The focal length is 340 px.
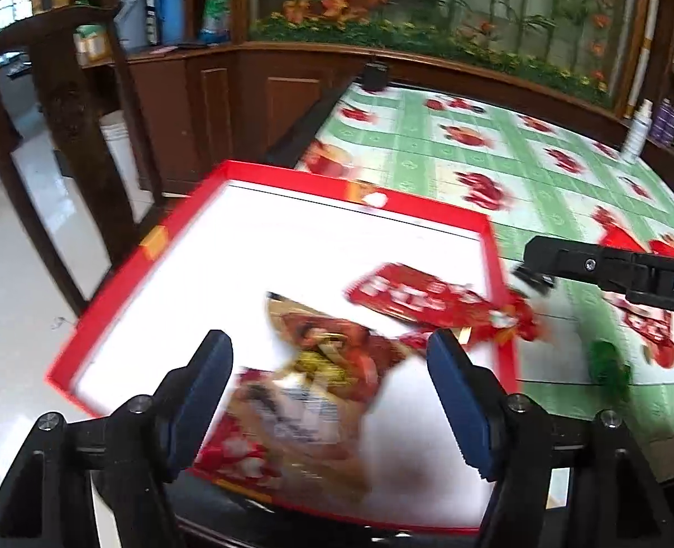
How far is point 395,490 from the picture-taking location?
15.5cm

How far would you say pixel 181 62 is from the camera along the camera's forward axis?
1.121m

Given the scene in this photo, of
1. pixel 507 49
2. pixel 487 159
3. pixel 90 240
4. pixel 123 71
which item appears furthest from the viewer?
pixel 90 240

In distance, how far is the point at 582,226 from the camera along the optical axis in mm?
362

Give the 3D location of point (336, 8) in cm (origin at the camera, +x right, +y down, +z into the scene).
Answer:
(0.4, -106.4, 108.9)

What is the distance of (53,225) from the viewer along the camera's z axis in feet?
4.635

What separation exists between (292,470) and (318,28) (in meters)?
1.496

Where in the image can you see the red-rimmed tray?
[283,176]

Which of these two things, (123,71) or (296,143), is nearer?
(296,143)

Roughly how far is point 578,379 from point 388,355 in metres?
0.168

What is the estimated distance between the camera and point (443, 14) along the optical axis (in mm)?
1067

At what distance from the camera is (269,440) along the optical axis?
0.137 metres

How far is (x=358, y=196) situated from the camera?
31.0 cm

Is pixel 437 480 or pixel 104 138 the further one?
pixel 104 138

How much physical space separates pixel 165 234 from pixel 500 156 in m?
0.487

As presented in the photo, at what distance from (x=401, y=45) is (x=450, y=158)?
3.532ft

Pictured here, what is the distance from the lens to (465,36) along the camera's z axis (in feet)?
3.641

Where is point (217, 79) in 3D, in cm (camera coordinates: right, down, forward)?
(-52.1, -83.8, 125.9)
